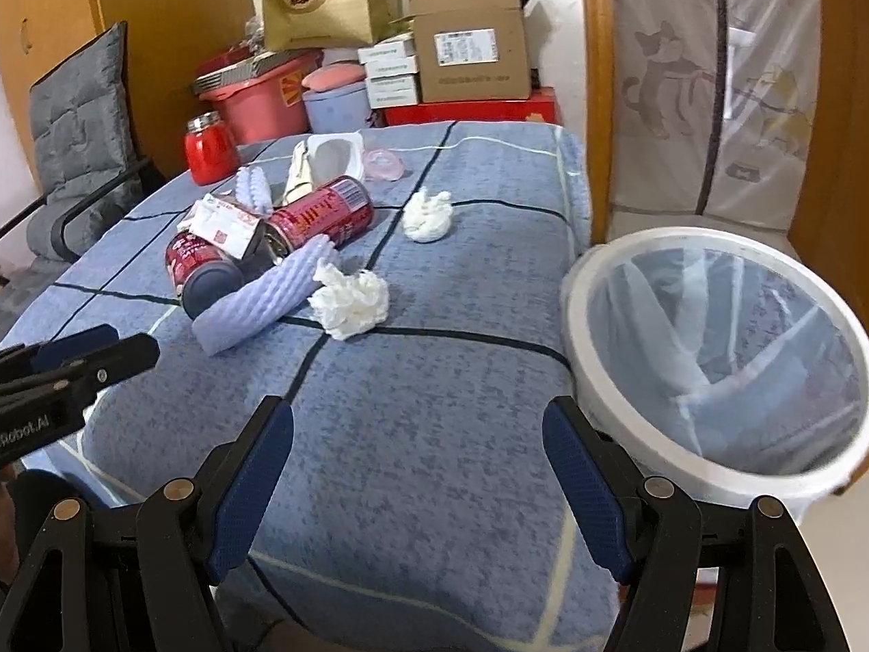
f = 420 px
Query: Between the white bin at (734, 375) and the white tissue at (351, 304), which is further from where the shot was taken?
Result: The white bin
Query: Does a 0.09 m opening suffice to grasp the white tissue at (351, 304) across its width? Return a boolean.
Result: True
